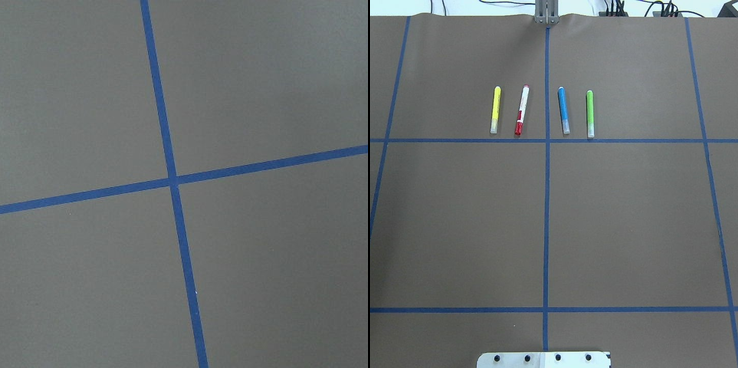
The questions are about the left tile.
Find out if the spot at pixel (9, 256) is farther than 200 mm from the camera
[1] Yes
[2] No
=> [1]
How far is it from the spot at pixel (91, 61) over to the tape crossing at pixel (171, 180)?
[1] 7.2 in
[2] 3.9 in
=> [1]
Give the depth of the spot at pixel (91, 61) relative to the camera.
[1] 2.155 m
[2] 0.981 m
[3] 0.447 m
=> [3]
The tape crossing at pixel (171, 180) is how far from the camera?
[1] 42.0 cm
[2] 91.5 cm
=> [1]
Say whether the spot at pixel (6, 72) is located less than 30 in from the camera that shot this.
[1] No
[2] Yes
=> [2]
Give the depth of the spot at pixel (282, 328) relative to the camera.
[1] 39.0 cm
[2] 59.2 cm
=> [1]
